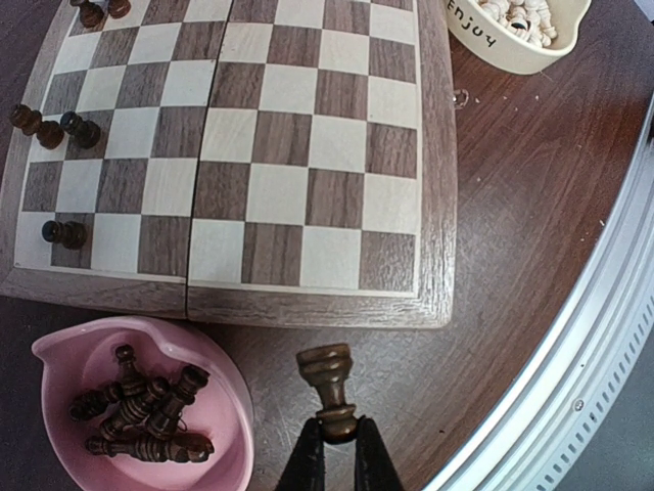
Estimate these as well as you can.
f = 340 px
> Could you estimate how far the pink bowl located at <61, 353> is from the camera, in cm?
13.5cm
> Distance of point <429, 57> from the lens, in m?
0.189m
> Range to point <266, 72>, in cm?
17.2cm
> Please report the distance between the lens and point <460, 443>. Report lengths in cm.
20.7cm
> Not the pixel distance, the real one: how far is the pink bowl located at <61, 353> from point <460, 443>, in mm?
254mm
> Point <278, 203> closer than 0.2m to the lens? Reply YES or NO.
YES
